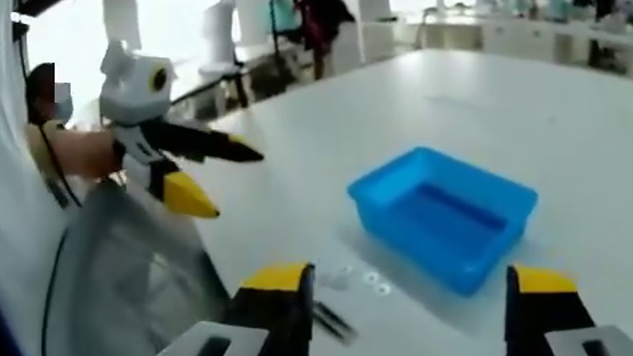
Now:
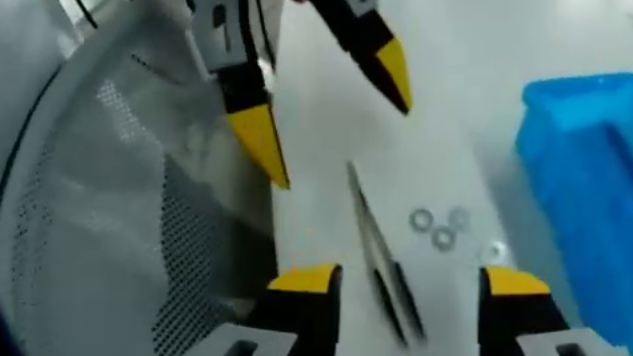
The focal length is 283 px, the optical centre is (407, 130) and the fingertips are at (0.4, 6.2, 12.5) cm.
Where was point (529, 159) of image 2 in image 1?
[373, 227]
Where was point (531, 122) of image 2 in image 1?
[361, 205]
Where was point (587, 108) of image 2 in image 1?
[398, 182]
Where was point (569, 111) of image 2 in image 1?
[384, 190]
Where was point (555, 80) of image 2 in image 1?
[365, 176]
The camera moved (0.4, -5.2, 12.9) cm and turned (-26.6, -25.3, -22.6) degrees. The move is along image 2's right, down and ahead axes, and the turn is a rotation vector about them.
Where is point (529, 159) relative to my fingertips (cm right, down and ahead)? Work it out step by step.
Same point in image 1: (373, 227)
Lens distortion: small
Without the rotation = (373, 227) rotated by (26.6, 25.3, 22.6) degrees = (490, 99)
Parallax in y = 99 - 159 = -60 px
Pixels from centre = 99 - 130 = -31 px
Depth = (focal length · move down - pixels from centre · move ahead) / parallax = (283 · (-5.2) - (-31) · 12.9) / (-60) = (-1471.6 - (-399.9)) / (-60) = -1071.7 / (-60) = 17.9 cm
Right of the camera ≈ 8.3 cm
Down from the camera ≈ 2.0 cm
Offset = (right, down, depth) - fingertips = (8.3, 2.0, 17.9) - (0.4, 6.2, 12.5) = (7.9, -4.2, 5.4) cm
Between the fingers? no
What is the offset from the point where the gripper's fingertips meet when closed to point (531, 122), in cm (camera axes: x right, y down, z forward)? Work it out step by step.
Same point in image 1: (361, 205)
Lens distortion: too large to triangulate
Estimated depth ≈ 16.6 cm
Right of the camera ≈ 7.8 cm
Down from the camera ≈ -0.5 cm
Offset = (right, down, depth) - fingertips = (7.8, -0.5, 16.6) - (0.4, 6.2, 12.5) = (7.4, -6.7, 4.1) cm
Between the fingers? no
